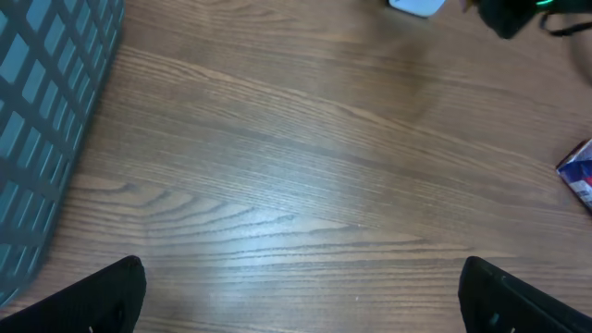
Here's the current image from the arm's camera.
Who's closer to the camera, the surface at <434, 116> or the surface at <159, 59>? Tell me briefly. Answer: Going with the surface at <159, 59>.
Who's closer to the camera, the surface at <394, 24> or the surface at <33, 271>? Tell me briefly. Answer: Going with the surface at <33, 271>.
Who's closer to the camera, the surface at <545, 62> or the surface at <350, 123>? Tell me briefly. Answer: Going with the surface at <350, 123>.
Say the depth of the surface at <489, 79>. Report lengths in inches. Roughly is fine. Tell me briefly. Answer: Around 20 inches.
Can you estimate how far the surface at <394, 24> is from the surface at <33, 271> in inches? Roughly is fine. Tell me briefly. Answer: approx 22 inches
Distance between the surface at <350, 123> and the surface at <545, 62> please
Report lengths in inches. Roughly is fine. Answer in a sentence. Answer: They're about 18 inches apart.
